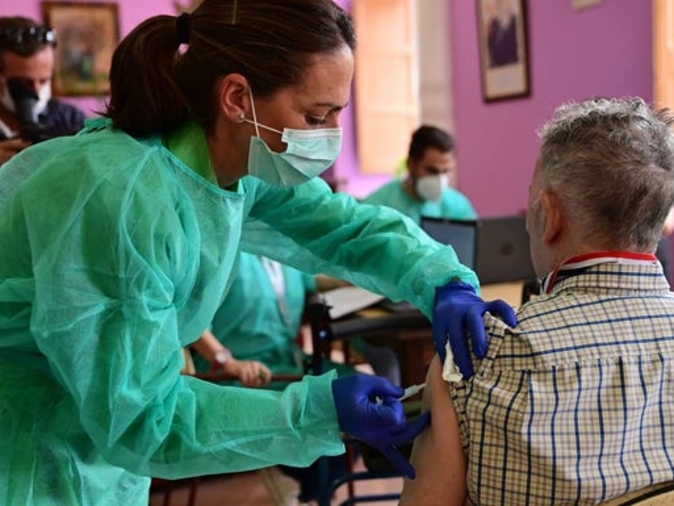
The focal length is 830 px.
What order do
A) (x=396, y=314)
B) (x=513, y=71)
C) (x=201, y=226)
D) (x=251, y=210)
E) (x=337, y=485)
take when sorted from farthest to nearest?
1. (x=513, y=71)
2. (x=396, y=314)
3. (x=337, y=485)
4. (x=251, y=210)
5. (x=201, y=226)

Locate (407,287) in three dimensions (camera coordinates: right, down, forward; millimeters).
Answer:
(115, 55, 1344)

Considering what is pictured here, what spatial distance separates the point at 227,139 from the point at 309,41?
185 mm

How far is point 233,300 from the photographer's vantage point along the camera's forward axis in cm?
260

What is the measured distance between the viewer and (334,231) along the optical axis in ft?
4.63

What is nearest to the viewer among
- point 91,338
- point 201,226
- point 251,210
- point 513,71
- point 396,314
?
point 91,338

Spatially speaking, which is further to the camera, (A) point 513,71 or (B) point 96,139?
(A) point 513,71

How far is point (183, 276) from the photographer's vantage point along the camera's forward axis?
1.07 metres

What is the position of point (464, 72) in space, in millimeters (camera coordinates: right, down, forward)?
(807, -1140, 5262)

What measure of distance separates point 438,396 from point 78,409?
17.6 inches

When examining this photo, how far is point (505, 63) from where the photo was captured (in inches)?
188

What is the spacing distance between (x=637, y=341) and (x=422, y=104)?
14.8ft

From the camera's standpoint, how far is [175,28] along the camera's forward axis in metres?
1.11

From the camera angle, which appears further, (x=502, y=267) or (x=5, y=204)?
(x=502, y=267)

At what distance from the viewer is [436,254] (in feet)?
4.37

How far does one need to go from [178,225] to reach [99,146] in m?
0.13

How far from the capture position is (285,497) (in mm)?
2889

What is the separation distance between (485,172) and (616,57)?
1.31 m

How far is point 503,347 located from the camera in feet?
3.30

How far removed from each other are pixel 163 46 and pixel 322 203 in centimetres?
42

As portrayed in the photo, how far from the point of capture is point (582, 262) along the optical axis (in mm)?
1053

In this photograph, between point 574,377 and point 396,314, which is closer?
point 574,377

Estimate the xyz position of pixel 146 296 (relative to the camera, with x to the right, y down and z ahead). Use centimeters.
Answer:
(-22, 5, 96)
